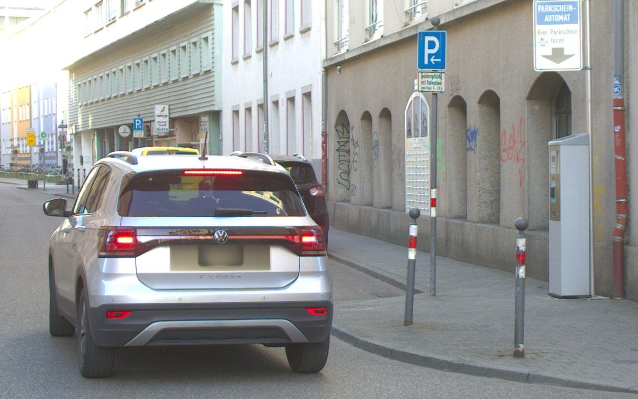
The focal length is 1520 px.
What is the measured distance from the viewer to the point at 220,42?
4953 cm

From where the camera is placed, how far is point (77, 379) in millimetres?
10360

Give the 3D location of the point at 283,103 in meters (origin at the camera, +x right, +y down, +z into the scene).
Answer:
(-0.93, -2.52, 40.26)

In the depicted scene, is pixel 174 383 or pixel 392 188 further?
pixel 392 188

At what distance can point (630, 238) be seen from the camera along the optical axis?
50.3 ft

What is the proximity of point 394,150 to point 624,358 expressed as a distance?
53.6 ft

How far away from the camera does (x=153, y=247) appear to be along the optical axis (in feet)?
32.6

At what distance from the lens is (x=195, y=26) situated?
176ft

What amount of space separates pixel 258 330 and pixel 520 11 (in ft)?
34.4

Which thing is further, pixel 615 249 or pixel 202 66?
pixel 202 66

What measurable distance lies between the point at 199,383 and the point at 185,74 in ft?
151

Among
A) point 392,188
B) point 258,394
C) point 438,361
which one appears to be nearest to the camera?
point 258,394

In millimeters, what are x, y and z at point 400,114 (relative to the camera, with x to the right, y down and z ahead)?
(1479, -1531, 27702)

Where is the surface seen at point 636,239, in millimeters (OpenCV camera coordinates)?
(3201, 396, 15316)

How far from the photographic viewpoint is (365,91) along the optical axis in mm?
30277

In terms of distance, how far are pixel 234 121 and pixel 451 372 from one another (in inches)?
1545

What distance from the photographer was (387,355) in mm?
12024

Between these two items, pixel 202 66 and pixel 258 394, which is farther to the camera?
pixel 202 66

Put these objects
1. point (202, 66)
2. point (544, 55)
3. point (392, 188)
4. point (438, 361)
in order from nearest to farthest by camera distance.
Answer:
1. point (438, 361)
2. point (544, 55)
3. point (392, 188)
4. point (202, 66)

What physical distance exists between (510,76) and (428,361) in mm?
9008

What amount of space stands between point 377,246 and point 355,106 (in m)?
7.12

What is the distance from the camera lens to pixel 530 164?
62.9ft

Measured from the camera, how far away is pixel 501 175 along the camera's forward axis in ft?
68.9
